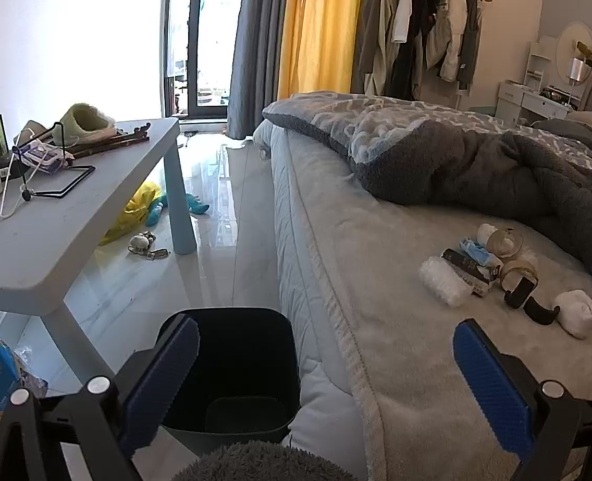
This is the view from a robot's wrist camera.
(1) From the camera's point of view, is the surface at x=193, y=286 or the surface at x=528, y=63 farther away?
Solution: The surface at x=528, y=63
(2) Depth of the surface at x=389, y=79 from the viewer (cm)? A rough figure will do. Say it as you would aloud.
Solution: One hundred sixty-seven centimetres
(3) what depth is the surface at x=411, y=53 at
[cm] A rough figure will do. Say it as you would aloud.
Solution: One hundred sixty centimetres
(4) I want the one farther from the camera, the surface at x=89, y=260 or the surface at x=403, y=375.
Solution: The surface at x=89, y=260
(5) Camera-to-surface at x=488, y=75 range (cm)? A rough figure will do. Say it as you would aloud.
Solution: One hundred ninety centimetres
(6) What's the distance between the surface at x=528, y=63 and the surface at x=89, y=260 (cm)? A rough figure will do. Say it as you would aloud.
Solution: Three hundred ten centimetres
